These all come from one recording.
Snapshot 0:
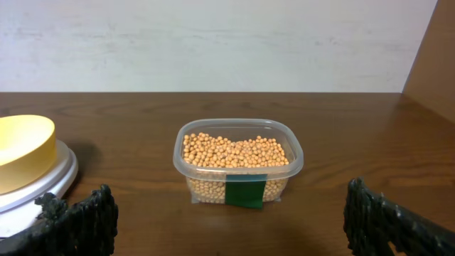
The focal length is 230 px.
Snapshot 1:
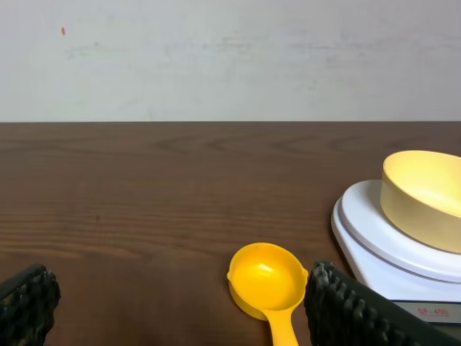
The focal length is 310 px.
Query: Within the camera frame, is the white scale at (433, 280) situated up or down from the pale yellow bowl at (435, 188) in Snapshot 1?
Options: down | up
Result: down
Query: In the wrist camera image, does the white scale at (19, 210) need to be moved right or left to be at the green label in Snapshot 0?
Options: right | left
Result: right
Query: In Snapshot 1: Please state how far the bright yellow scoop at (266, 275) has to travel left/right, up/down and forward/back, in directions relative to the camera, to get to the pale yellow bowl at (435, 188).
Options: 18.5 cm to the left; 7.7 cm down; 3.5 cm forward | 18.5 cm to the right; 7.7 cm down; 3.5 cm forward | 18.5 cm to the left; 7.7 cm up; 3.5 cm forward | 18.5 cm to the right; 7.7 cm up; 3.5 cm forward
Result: 18.5 cm to the right; 7.7 cm up; 3.5 cm forward
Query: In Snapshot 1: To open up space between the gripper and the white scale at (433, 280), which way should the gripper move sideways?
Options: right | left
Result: left
